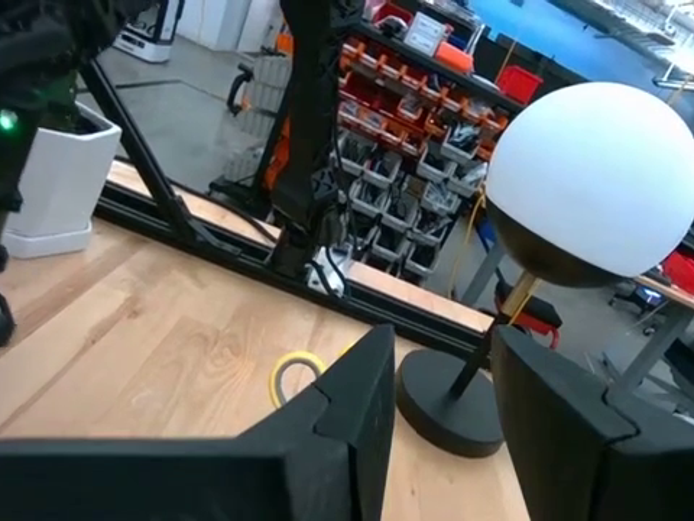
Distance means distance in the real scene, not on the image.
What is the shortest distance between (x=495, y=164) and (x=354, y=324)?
30.1 centimetres

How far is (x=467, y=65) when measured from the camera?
2.06 metres

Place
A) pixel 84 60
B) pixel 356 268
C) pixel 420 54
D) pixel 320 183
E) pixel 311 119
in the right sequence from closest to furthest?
pixel 84 60
pixel 311 119
pixel 320 183
pixel 356 268
pixel 420 54

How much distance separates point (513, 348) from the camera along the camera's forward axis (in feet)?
0.28

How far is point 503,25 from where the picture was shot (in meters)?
4.08

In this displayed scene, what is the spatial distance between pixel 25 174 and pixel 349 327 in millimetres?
388

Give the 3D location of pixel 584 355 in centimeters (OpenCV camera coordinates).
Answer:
(161.6, 64.4, 300.2)

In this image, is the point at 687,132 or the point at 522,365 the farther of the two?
the point at 687,132

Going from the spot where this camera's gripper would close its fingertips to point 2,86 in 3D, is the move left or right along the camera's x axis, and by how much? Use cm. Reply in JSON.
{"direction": "left", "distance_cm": 21.8}

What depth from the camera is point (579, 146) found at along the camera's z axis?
1.267 feet

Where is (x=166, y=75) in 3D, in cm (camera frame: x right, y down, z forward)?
(-172.9, -178.7, 469.7)

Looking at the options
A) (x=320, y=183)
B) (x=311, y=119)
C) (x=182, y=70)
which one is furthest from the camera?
(x=182, y=70)

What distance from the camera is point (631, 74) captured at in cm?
413.2

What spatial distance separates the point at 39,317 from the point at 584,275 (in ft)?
1.64

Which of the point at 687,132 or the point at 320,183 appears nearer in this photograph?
the point at 687,132

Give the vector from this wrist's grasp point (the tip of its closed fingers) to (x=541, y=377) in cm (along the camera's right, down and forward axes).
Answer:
(1.0, 0.0, -3.4)

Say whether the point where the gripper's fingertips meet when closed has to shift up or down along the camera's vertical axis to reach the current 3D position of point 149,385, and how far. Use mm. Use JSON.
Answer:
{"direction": "down", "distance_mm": 92}

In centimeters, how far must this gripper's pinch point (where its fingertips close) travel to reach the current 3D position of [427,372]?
47.4

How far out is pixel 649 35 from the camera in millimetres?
3868

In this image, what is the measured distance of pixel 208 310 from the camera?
554mm

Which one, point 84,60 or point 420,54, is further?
point 420,54

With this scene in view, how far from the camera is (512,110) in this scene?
204.1 cm

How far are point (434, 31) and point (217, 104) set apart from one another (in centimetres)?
313.2

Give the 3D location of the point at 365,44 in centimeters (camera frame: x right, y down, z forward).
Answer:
(8.3, -95.1, 204.8)

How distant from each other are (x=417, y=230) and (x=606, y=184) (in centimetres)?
188.9

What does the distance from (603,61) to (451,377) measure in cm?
468.4

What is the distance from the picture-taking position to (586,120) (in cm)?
38.8
